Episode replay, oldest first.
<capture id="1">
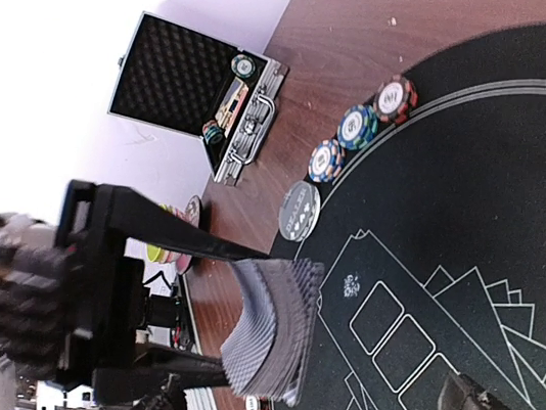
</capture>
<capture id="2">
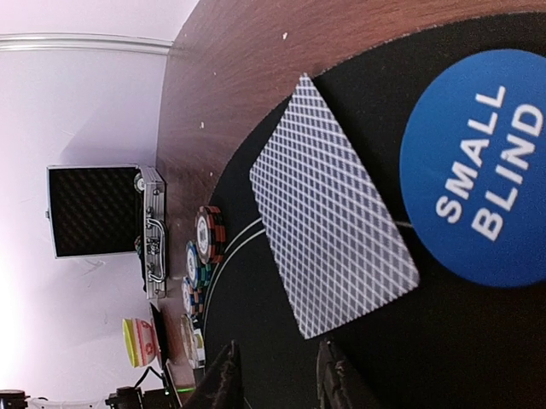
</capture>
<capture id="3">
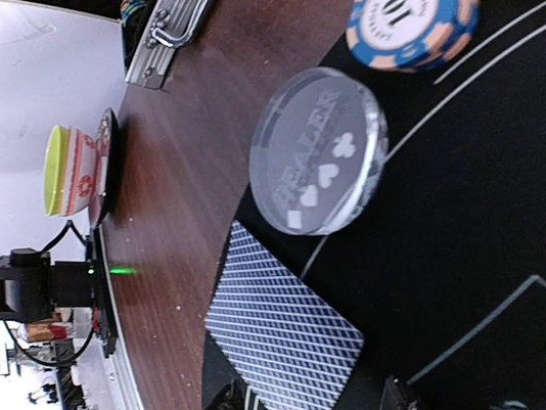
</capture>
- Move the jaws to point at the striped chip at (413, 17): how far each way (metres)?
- Right by 0.028 metres, up by 0.104 metres
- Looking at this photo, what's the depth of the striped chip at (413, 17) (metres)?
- 0.087 metres
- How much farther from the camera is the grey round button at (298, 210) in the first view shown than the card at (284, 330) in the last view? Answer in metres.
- 0.210 metres
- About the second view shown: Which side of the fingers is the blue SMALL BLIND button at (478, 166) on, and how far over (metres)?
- Right by 0.039 metres
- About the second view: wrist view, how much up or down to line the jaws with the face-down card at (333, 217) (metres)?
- Up by 0.045 metres
